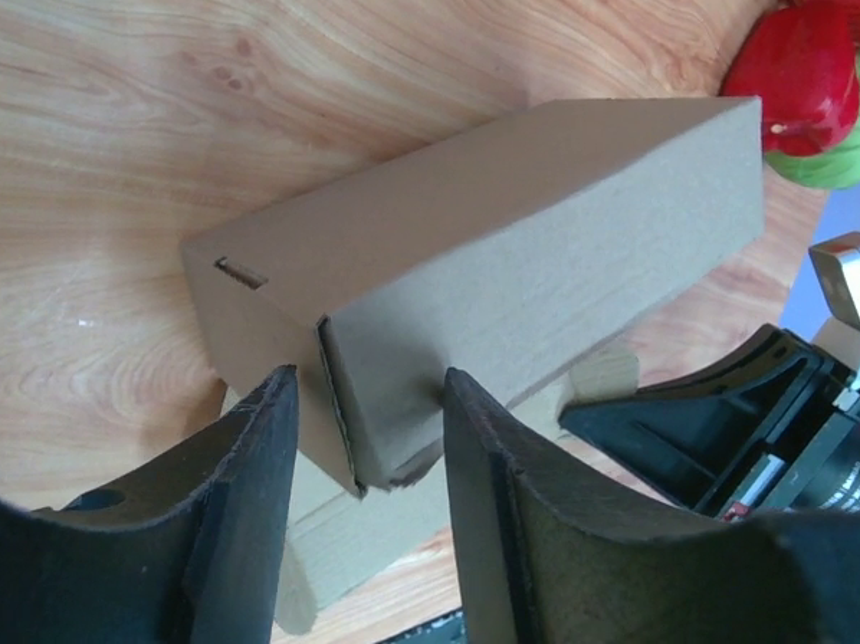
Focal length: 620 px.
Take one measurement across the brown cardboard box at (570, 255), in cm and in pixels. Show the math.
True size ≈ 19.3 cm
Edges: (232, 386), (761, 182)
Size in the image = √((761 - 232)² + (386 - 182)²) = 567 px
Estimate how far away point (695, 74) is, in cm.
38.6
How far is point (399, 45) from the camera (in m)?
0.23
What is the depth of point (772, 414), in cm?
29.6
